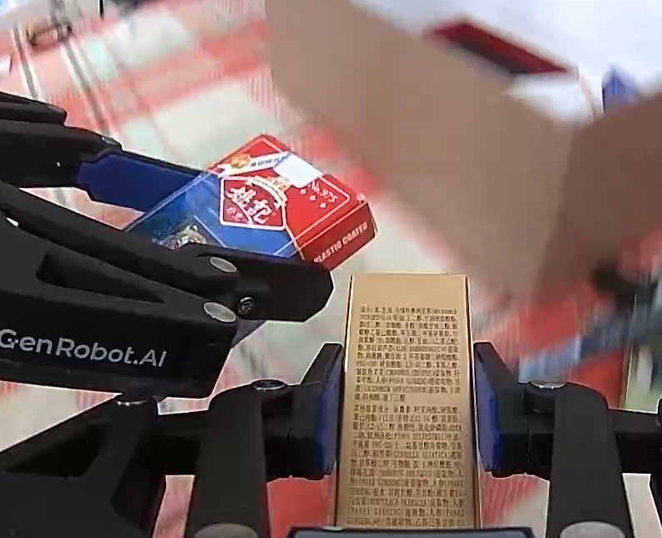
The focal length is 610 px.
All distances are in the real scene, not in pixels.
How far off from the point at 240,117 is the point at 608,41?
0.321m

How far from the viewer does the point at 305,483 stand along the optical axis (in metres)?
0.265

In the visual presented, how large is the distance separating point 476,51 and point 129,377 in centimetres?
49.6

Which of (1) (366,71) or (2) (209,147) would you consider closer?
(1) (366,71)

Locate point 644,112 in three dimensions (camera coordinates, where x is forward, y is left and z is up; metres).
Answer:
(0.256, -0.144, 0.071)

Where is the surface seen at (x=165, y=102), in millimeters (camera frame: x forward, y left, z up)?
(501, 142, 137)

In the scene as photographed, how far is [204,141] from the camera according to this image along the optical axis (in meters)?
0.452

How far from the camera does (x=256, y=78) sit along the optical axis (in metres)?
0.515

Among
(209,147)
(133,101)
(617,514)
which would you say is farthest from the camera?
(133,101)

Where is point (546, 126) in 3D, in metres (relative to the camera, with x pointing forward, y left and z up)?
(0.242, -0.089, 0.058)

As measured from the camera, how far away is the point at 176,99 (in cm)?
50.3

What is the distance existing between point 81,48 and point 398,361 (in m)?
0.600

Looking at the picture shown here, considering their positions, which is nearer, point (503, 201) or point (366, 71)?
point (503, 201)

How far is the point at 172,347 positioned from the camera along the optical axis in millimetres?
110

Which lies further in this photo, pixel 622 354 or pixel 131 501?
pixel 622 354

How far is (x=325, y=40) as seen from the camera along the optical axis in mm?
385

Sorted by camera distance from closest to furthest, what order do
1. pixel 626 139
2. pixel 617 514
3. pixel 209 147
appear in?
pixel 617 514 → pixel 626 139 → pixel 209 147

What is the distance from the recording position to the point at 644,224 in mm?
330

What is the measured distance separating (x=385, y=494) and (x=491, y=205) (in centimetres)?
21.7

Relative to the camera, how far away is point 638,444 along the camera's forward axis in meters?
0.082

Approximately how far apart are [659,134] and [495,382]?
23.4 cm

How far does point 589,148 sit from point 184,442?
0.219 meters

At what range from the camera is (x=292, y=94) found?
47.0cm
